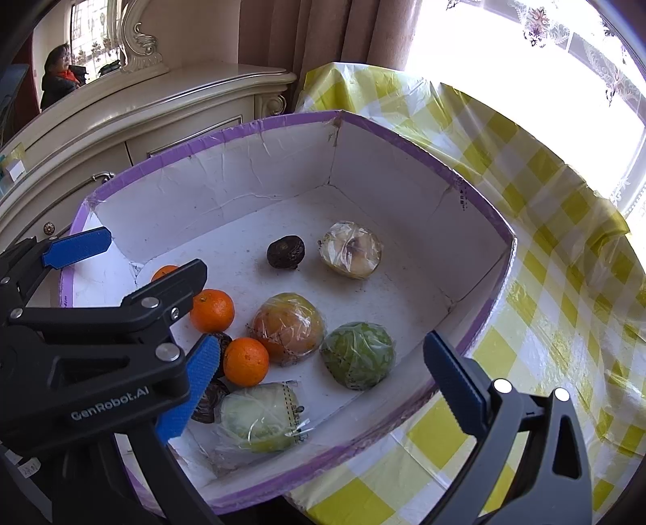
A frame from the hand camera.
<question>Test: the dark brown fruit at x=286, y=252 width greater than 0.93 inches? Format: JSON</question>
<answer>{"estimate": true}</answer>
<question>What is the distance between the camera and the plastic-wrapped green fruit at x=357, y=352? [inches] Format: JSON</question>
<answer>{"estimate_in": 7.3}</answer>
